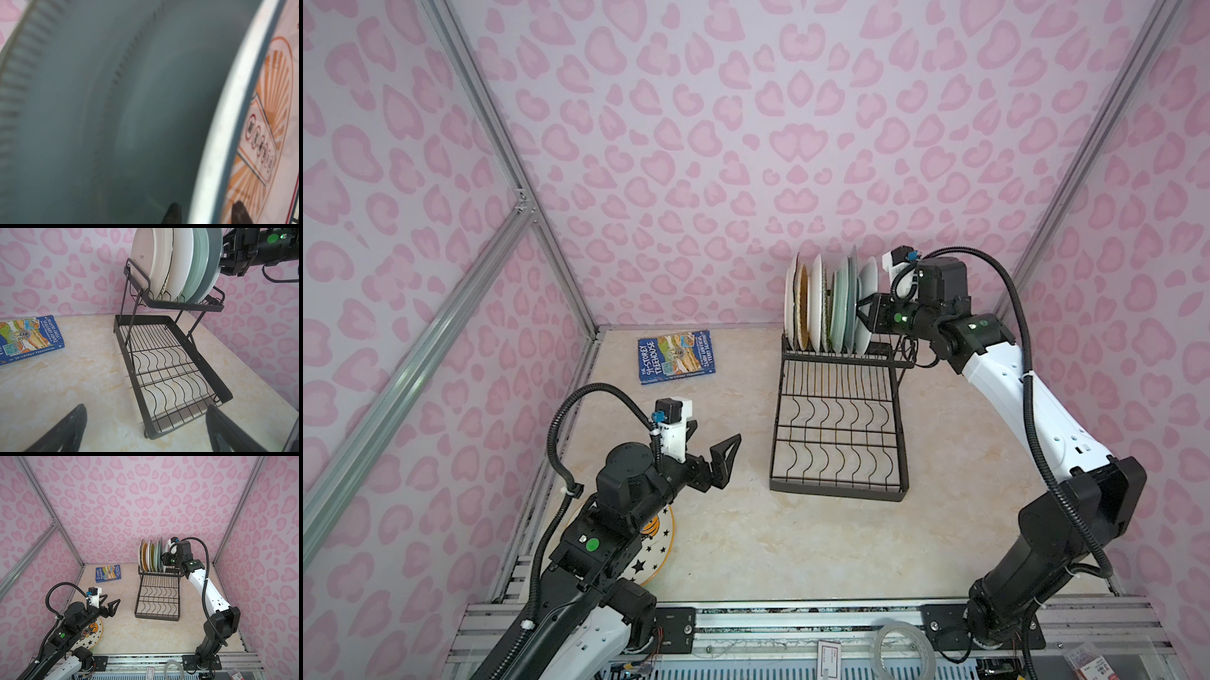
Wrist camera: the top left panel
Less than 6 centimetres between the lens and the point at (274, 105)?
nope
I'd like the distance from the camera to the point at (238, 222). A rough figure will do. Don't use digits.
eight centimetres
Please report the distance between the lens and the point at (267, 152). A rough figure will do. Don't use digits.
fourteen centimetres
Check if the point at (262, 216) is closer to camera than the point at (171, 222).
nope
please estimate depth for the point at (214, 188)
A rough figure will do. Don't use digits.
five centimetres
